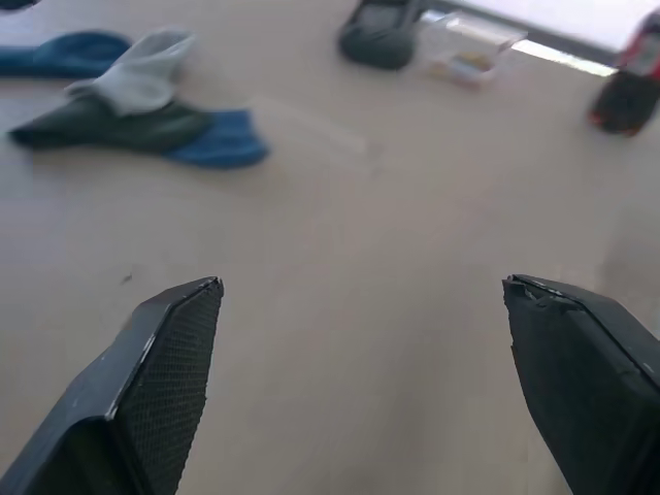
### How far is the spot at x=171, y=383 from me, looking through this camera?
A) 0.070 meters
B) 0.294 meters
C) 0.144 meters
A)

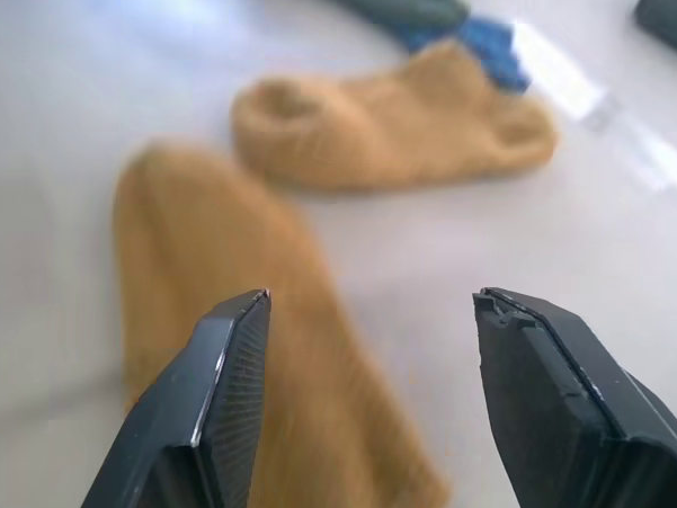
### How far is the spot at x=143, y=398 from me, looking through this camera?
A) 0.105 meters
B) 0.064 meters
B)

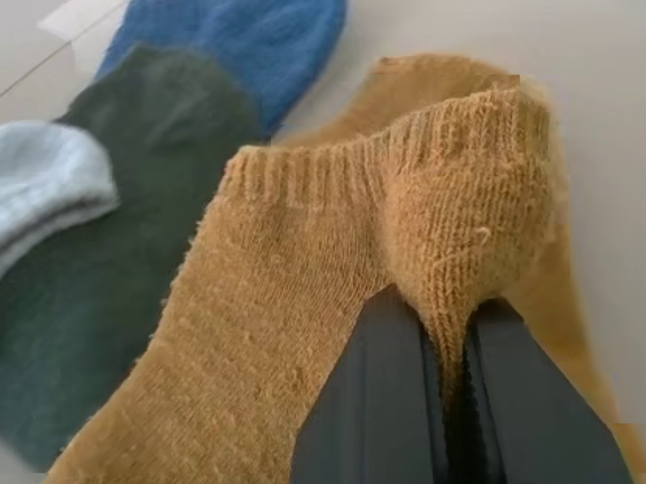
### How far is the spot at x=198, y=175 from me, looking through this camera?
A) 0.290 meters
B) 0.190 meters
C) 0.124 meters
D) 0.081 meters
B)

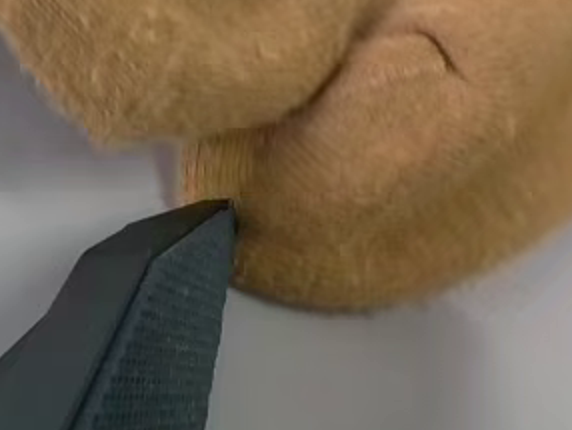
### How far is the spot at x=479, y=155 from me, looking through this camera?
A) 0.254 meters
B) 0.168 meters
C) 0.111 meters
C)

